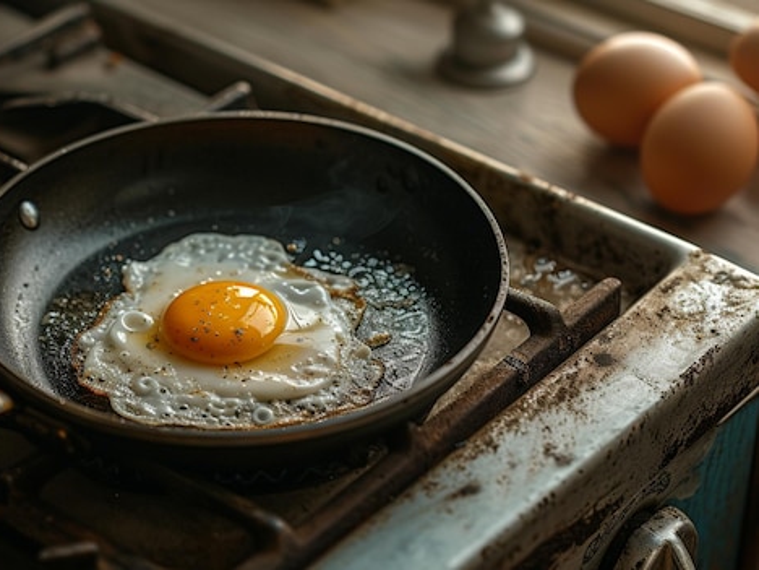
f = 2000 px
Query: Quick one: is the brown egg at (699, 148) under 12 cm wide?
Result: Yes.
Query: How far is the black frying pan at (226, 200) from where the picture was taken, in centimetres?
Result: 81.8 cm.
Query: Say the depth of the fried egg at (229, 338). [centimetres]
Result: 72.6 cm.
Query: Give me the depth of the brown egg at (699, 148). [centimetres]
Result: 85.9 cm.
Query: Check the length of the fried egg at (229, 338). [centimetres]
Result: 10.6 cm.
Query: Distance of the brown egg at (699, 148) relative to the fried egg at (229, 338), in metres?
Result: 0.253 m.
